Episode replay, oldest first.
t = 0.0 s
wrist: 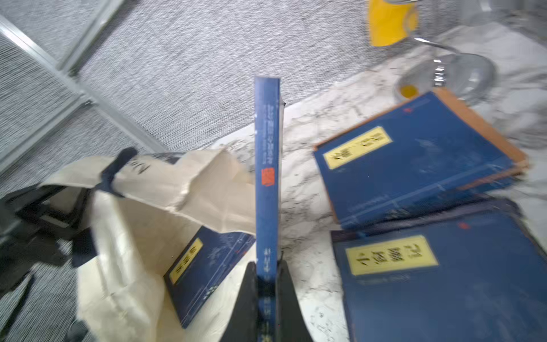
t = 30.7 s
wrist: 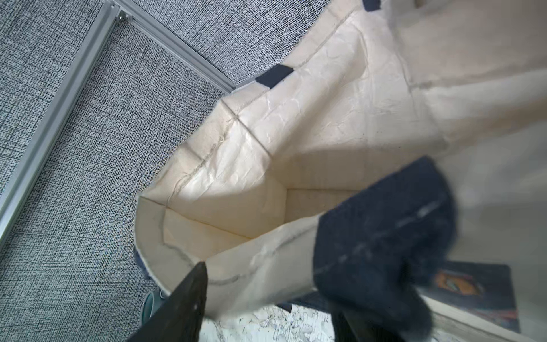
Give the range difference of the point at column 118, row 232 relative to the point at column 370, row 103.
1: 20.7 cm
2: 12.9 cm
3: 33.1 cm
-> 3
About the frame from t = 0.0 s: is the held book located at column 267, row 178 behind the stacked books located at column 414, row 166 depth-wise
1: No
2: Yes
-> 1
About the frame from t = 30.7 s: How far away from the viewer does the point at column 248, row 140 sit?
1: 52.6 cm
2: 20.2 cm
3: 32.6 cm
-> 2
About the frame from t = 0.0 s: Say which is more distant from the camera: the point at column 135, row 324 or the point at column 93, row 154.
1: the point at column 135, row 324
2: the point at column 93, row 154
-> 2
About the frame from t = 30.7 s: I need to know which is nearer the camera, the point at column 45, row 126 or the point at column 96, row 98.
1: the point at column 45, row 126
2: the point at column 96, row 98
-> 1
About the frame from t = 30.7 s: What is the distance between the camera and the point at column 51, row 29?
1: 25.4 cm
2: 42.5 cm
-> 2
